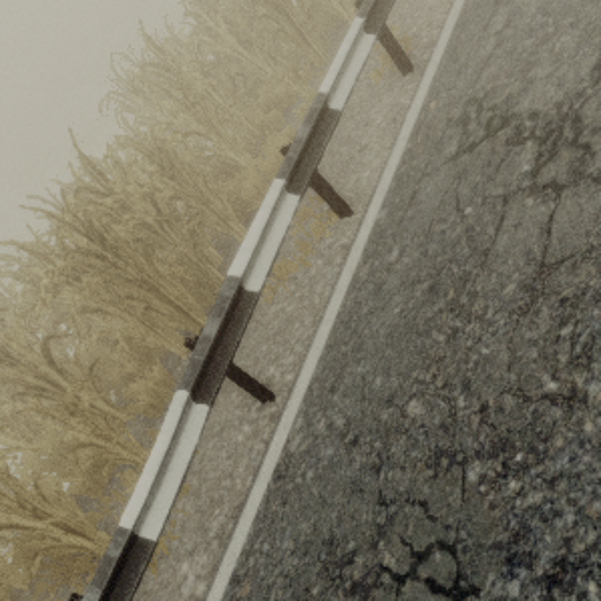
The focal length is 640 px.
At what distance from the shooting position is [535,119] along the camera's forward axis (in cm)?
483

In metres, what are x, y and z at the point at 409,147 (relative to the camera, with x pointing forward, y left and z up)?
(5.96, -0.98, 1.33)

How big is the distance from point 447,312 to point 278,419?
1.58m

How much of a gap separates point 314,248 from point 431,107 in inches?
65.1

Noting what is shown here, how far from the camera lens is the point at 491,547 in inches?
116

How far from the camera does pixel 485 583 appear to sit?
2.85m

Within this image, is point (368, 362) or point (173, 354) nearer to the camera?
point (368, 362)

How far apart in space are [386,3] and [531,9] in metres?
1.44

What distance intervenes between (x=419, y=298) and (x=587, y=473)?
190cm

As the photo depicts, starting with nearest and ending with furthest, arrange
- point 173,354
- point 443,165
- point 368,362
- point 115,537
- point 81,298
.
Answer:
point 115,537, point 368,362, point 443,165, point 81,298, point 173,354

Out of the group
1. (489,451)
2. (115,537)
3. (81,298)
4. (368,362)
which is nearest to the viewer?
(489,451)

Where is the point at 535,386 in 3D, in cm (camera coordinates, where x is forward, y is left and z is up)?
(335, -125, -47)

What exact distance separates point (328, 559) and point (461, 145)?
3.43 meters

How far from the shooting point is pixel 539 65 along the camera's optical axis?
5238 millimetres

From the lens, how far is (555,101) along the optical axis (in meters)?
4.80

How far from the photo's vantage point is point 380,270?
199 inches

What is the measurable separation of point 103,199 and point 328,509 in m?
4.32

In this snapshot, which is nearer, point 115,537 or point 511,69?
point 115,537

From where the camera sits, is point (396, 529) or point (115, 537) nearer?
point (396, 529)

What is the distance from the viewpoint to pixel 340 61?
6.03 metres

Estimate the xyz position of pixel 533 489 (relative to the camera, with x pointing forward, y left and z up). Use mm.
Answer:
(2985, -1125, -916)

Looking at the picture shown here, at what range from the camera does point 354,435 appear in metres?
4.10

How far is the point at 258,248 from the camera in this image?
5081 mm
